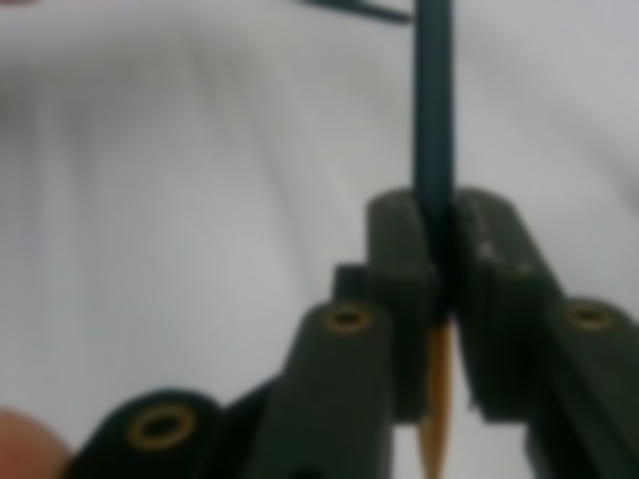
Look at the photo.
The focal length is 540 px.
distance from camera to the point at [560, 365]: 6.5 cm
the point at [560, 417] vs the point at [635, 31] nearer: The point at [560, 417]
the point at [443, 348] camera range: 10.0 cm
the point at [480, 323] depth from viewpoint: 7.8 cm
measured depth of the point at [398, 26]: 30.5 cm
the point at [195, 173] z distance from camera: 26.0 cm
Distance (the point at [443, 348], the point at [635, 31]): 26.8 cm
